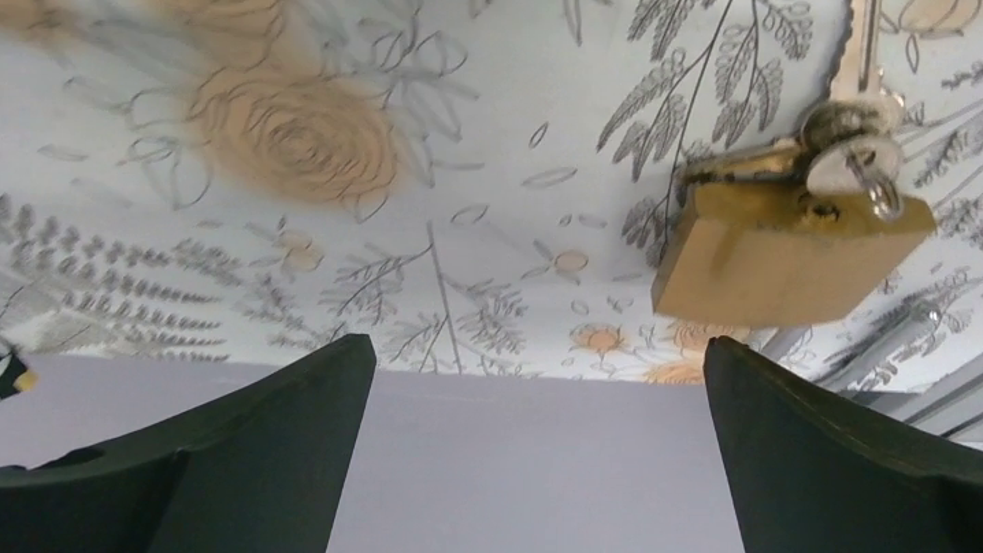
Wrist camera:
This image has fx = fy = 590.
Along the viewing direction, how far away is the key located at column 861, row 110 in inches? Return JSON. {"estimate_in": 4.8}
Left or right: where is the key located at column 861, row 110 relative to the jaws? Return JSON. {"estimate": "right"}
